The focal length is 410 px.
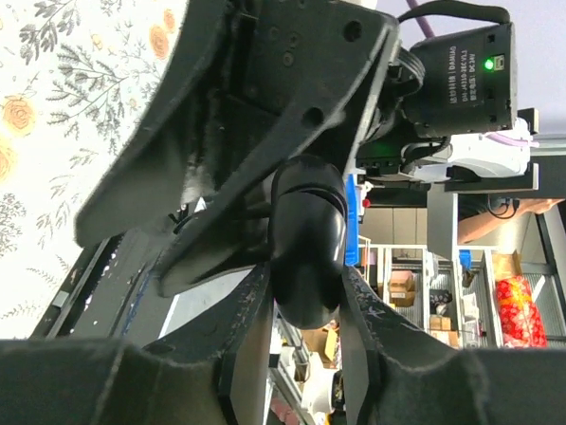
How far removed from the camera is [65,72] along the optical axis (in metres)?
0.36

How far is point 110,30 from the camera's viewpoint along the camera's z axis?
41.2 centimetres

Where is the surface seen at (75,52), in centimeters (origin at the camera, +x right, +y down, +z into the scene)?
(-18.1, -14.0, 37.0)

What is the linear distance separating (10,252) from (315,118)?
0.892ft

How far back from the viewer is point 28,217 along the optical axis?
32.4 cm

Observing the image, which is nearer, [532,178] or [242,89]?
[242,89]

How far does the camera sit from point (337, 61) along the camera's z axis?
14.8cm

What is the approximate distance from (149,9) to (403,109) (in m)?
0.37

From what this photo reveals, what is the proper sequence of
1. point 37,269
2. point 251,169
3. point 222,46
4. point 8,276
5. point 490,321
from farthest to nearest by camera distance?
point 490,321 > point 37,269 > point 8,276 > point 222,46 > point 251,169

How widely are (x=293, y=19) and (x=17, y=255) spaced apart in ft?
0.90

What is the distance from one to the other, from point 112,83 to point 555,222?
5.08 metres

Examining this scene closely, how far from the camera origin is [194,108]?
0.17 metres

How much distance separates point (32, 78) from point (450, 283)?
449.4 centimetres

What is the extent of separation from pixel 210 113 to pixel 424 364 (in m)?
0.15

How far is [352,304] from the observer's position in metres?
0.10

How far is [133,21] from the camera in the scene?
0.45 meters

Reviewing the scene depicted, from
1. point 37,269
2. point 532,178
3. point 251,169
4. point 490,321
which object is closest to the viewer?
point 251,169

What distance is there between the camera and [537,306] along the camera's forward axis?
13.523 ft

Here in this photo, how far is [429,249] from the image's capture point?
3.814 feet

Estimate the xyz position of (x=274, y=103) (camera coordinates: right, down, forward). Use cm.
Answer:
(-0.3, -4.8, 18.2)

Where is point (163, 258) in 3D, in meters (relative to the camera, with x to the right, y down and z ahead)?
(-0.038, 0.015, 0.135)

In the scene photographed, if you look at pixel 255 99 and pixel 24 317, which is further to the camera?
pixel 24 317
